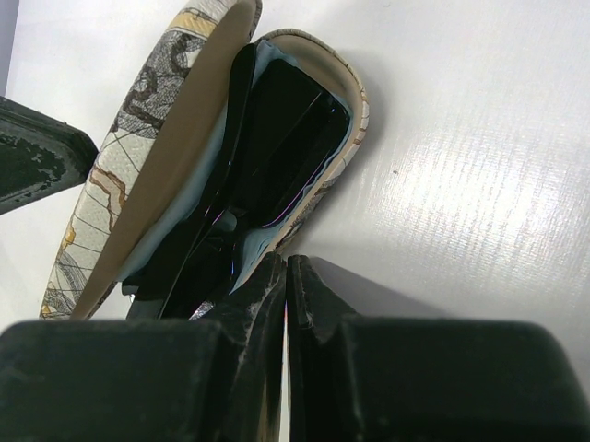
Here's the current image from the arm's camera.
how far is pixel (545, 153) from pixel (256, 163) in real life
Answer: 9.5 cm
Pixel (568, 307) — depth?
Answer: 9.6 cm
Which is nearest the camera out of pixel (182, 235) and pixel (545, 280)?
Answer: pixel (545, 280)
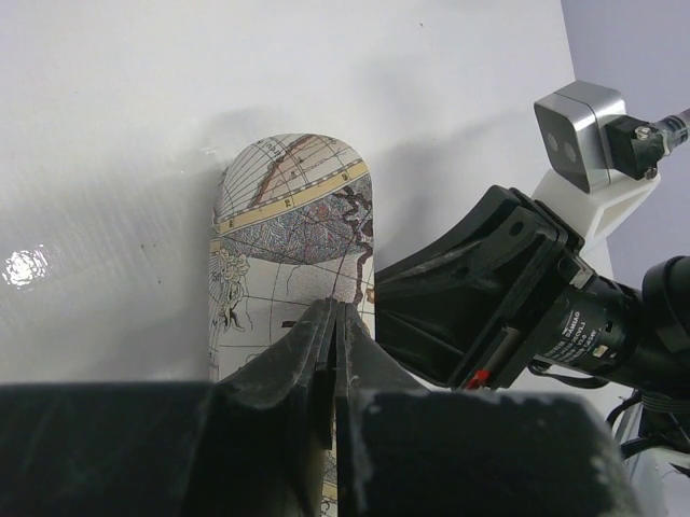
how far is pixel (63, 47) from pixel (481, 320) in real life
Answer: 21.5 cm
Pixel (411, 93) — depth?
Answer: 30.4 cm
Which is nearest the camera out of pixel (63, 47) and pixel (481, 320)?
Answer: pixel (63, 47)
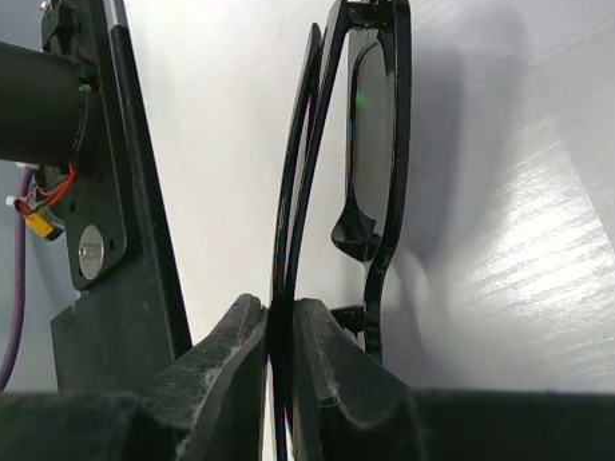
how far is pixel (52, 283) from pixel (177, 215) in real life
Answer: 15.1 cm
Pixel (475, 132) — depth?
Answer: 14.4 cm
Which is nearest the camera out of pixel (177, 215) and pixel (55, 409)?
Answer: pixel (55, 409)
